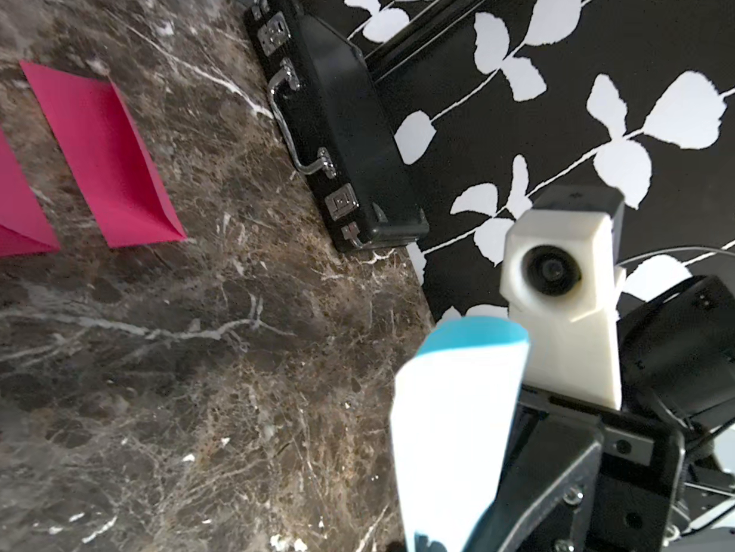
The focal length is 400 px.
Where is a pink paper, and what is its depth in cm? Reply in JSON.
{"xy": [84, 107], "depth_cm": 27.4}
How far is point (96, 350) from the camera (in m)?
0.235
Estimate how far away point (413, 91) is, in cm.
74.7
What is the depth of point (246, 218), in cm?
38.0
